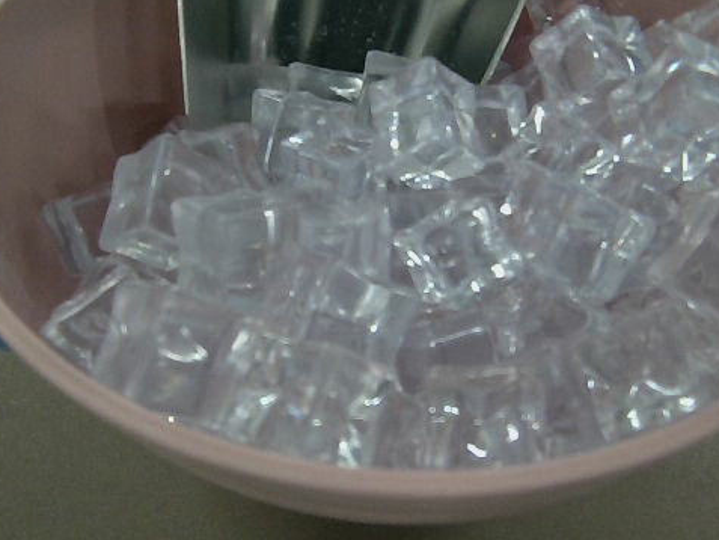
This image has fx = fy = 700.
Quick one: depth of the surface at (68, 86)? The depth is 19.9 cm.
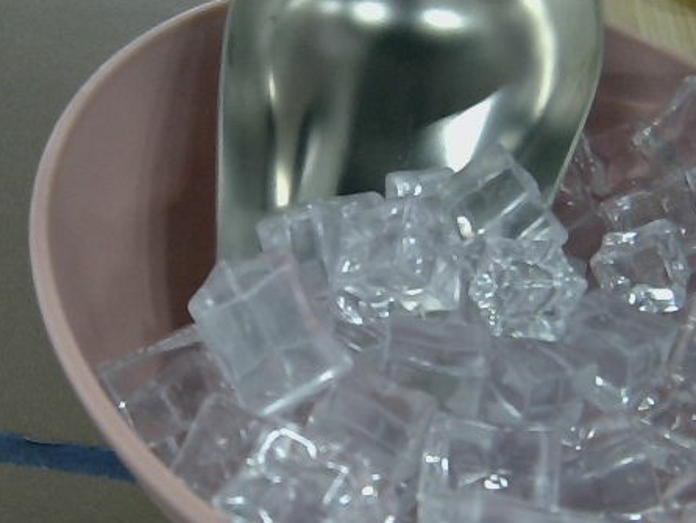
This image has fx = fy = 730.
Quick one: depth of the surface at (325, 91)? The depth is 19.9 cm.
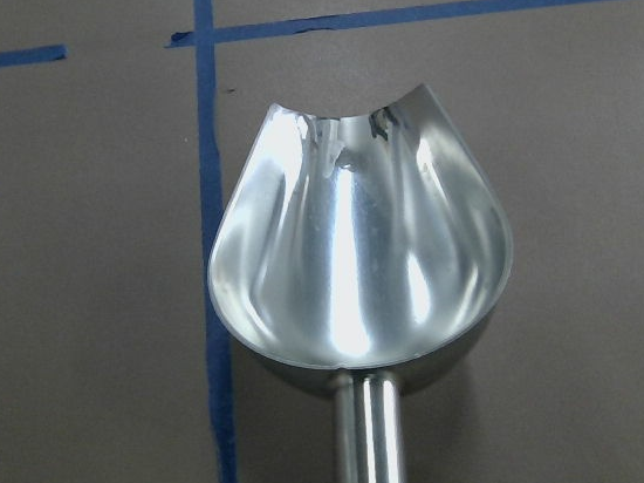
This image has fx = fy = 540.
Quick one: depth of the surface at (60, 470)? The depth is 20.2 cm.
